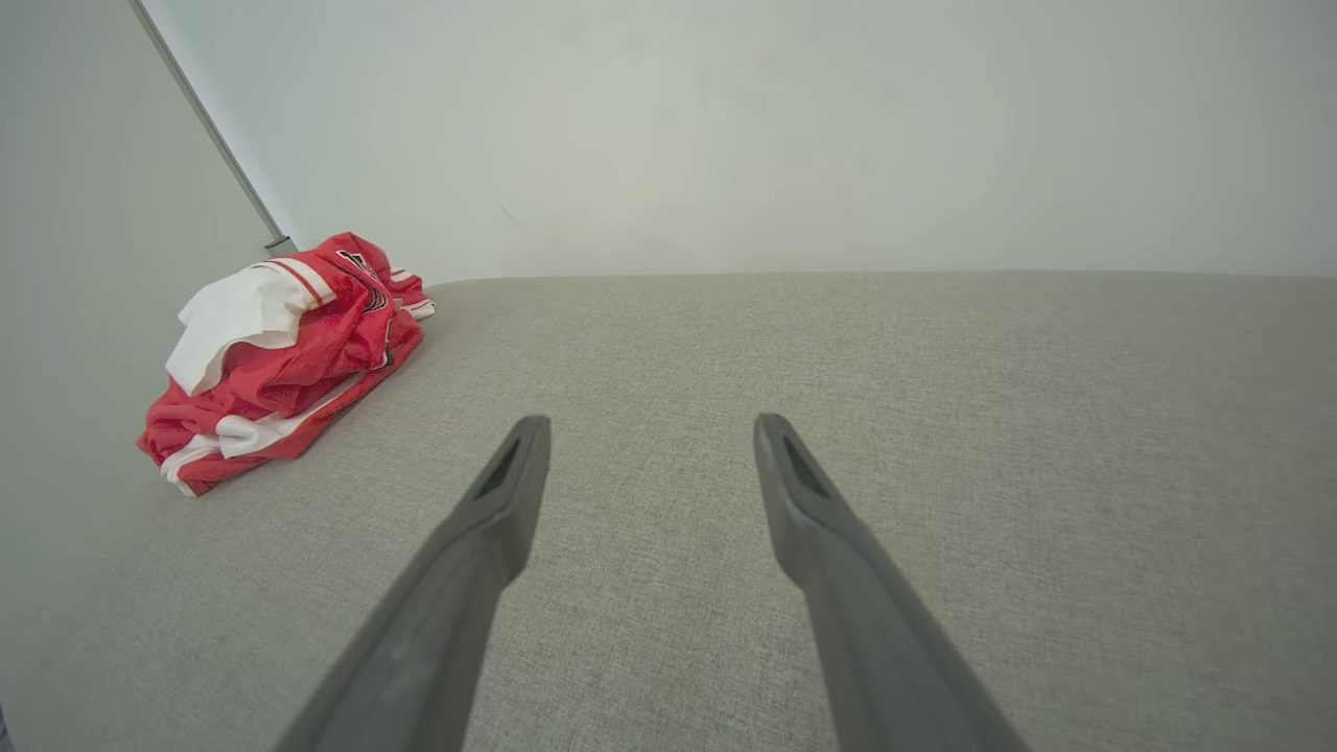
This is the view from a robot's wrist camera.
How long is it, the garment?
Options: 10.5 cm | 21.5 cm | 90.6 cm | 44.1 cm
21.5 cm
Estimate how far from the lens the garment is.
Options: 66.4 cm | 33.6 cm | 23.9 cm | 47.3 cm
33.6 cm
